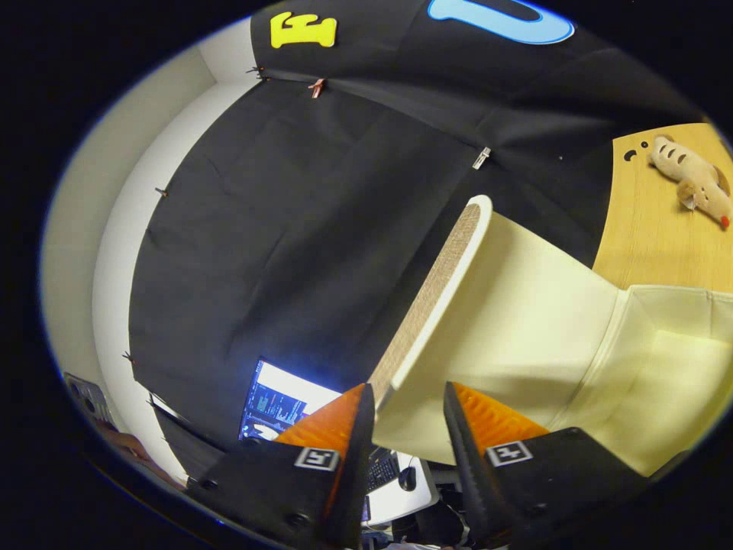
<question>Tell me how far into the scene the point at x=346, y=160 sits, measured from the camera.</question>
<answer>Looks like 76 centimetres.</answer>
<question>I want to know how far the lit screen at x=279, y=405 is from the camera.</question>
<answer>Somewhere near 65 centimetres.</answer>
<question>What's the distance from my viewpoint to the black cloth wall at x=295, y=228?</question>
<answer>Estimated at 77 centimetres.</answer>
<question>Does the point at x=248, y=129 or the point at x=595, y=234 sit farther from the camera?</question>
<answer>The point at x=248, y=129 is more distant.</answer>
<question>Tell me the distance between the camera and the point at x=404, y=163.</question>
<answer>73 centimetres from the camera.</answer>
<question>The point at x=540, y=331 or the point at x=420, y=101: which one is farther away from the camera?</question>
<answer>the point at x=420, y=101</answer>
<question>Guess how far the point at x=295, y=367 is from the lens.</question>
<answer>Close to 76 centimetres.</answer>
